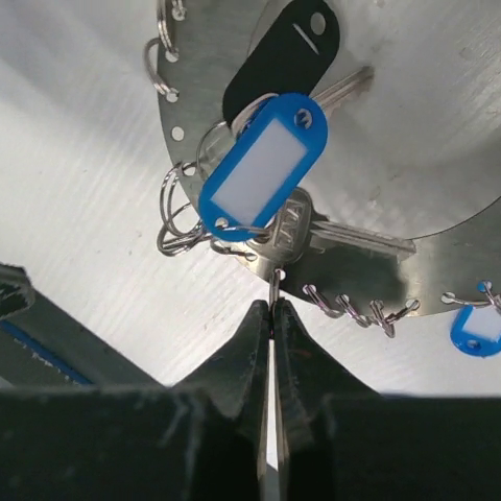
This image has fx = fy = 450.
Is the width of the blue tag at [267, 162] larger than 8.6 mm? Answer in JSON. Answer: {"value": true}
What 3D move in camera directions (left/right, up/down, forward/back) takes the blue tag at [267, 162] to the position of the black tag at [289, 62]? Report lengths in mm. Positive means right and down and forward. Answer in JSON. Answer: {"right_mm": 6, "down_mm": -31, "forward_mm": 10}
